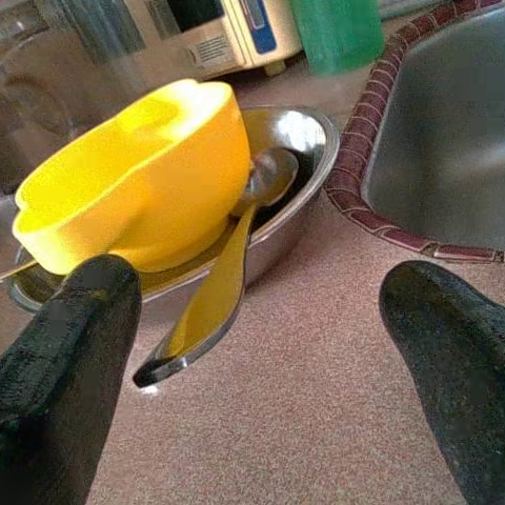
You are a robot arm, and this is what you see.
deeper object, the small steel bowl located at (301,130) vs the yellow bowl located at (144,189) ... The small steel bowl.
